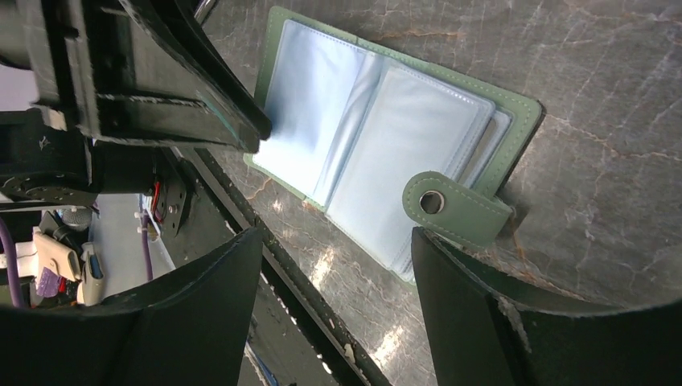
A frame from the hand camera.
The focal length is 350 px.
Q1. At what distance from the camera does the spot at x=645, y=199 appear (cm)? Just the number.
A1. 11.6

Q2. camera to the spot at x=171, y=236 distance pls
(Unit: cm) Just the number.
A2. 39.4

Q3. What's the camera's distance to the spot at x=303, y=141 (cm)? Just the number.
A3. 20.9

